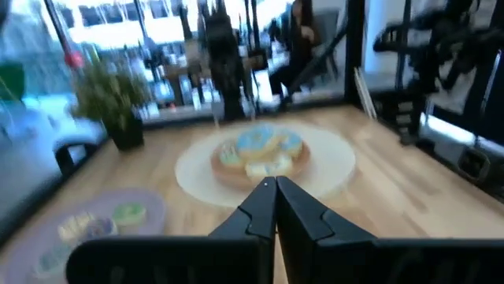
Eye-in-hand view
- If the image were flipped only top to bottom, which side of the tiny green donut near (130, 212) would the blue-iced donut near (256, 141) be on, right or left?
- right
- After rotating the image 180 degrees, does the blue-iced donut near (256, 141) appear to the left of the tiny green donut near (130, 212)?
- yes
